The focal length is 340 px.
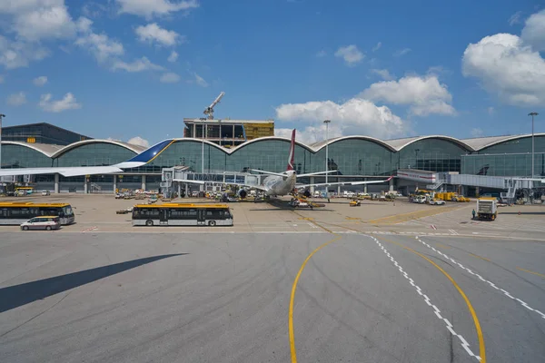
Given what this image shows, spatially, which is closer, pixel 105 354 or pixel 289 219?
pixel 105 354

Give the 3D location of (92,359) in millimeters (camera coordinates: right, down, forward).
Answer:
(-4998, 4948, 9375)

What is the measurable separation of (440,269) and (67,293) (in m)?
19.6

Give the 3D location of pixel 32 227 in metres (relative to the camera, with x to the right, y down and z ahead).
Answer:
(-23.93, 4.57, 33.69)

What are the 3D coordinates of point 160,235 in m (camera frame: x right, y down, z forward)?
(-10.23, 4.93, 30.84)

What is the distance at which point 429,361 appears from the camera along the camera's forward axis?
372 inches

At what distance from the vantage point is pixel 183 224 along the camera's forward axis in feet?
120

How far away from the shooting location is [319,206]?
64.2 meters

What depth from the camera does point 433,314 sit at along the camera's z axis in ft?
42.8

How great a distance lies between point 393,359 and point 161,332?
7.26 m

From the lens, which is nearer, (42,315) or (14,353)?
(14,353)

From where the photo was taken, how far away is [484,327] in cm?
1195

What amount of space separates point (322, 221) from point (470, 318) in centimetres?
3015

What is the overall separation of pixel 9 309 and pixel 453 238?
3372cm

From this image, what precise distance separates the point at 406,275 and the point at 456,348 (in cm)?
848

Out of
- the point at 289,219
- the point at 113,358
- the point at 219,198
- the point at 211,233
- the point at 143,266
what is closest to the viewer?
the point at 113,358

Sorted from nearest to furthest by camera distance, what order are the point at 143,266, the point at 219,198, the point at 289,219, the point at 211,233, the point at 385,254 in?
the point at 143,266, the point at 385,254, the point at 211,233, the point at 289,219, the point at 219,198

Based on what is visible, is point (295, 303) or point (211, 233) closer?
point (295, 303)

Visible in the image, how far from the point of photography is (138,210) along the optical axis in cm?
3684

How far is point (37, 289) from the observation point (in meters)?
15.5

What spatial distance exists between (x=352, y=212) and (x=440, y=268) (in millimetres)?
35290

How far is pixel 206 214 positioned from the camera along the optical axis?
122ft

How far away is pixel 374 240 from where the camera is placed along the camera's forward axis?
30.2 metres
